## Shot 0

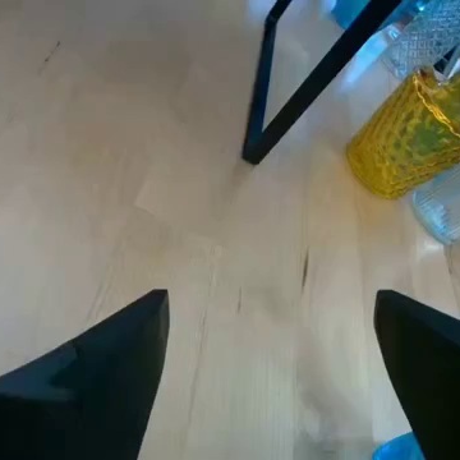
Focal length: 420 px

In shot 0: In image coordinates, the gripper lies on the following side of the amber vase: left.
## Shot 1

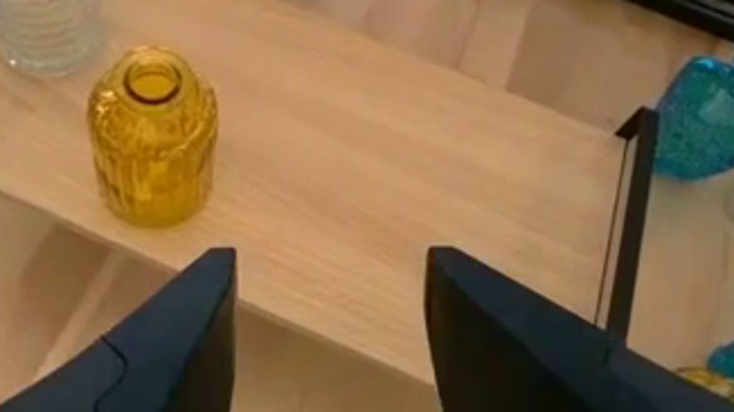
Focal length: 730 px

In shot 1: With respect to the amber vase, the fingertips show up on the right side of the frame.
